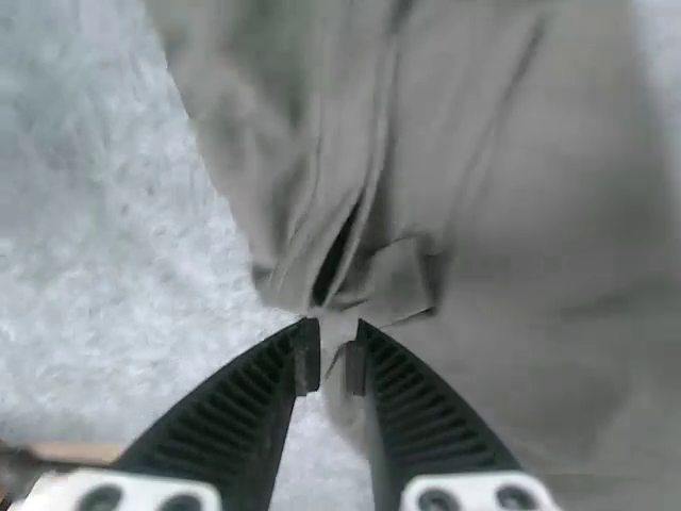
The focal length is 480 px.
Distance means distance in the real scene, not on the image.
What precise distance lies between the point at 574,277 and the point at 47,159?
192 mm

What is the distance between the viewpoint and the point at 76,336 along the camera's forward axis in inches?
8.09

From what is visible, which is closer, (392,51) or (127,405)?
(392,51)

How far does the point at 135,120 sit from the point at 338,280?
3.47 inches

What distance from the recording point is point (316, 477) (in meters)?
0.242

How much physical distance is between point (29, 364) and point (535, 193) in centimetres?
22.0

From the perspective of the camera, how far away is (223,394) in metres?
0.099

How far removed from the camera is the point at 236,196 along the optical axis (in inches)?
6.46

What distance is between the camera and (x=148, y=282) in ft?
0.630

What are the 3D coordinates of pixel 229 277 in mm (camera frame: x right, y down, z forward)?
(-48, 8, 189)

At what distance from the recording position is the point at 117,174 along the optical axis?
0.170 metres

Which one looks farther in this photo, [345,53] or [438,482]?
[345,53]

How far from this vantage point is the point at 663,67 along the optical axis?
0.149 meters

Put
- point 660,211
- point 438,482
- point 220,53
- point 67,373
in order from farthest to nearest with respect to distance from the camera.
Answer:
point 67,373
point 660,211
point 220,53
point 438,482

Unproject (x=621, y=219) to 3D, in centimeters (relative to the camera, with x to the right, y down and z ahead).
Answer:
(9.3, -1.2, 16.5)

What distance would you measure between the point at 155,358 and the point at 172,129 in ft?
0.337

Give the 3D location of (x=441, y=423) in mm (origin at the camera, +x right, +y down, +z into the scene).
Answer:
(17, 32, 93)

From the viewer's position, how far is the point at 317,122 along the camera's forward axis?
152mm

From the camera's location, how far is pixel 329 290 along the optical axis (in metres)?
0.178

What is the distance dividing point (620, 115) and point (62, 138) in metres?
0.183

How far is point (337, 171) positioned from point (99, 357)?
5.43 inches

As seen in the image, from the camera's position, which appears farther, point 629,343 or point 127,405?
point 127,405

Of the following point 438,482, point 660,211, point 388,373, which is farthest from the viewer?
point 660,211
